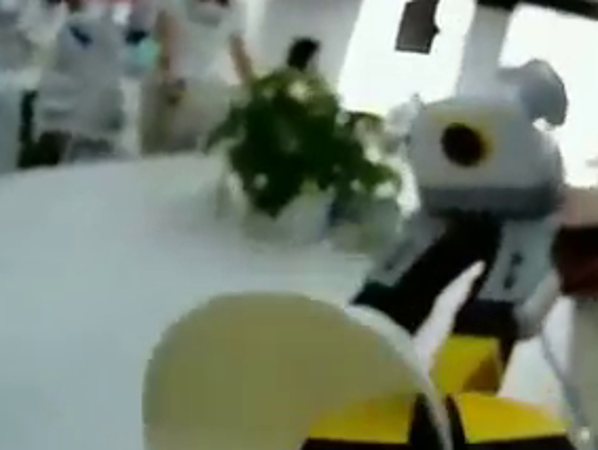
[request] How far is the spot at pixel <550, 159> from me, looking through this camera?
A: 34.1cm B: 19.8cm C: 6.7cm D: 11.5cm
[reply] B: 19.8cm
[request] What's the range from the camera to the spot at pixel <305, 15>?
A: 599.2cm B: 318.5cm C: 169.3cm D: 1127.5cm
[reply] A: 599.2cm
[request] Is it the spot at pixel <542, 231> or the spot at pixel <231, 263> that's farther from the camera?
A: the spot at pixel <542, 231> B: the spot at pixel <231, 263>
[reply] B: the spot at pixel <231, 263>
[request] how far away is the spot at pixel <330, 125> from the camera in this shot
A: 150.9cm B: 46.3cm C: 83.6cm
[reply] C: 83.6cm
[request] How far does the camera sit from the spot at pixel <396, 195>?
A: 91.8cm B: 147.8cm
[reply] A: 91.8cm
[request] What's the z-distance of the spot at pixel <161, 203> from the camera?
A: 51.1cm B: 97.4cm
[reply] B: 97.4cm
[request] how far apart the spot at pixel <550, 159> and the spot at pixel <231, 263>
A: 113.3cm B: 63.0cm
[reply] B: 63.0cm
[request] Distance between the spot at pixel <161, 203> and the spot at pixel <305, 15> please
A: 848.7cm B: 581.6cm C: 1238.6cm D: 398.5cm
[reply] B: 581.6cm
